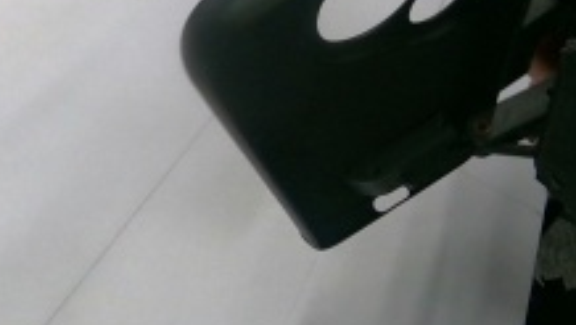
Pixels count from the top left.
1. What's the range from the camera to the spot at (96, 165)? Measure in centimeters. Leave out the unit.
30.4
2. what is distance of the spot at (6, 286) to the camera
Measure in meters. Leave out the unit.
0.255
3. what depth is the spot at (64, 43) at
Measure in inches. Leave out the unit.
13.6
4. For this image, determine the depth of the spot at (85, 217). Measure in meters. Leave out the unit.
0.285
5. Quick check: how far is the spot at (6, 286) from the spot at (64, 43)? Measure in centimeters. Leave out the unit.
16.1
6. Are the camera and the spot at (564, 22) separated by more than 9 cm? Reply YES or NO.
YES.
